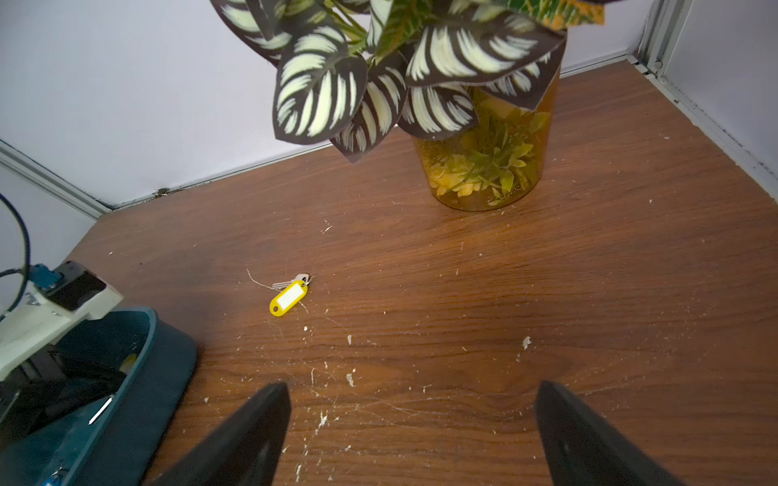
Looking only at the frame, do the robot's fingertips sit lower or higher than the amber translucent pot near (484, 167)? lower
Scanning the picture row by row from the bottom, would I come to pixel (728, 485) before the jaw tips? yes
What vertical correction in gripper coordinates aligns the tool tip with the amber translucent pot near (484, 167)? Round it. up by 3 cm
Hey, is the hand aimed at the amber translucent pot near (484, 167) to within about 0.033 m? no
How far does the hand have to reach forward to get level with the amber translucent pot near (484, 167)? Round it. approx. 22 cm
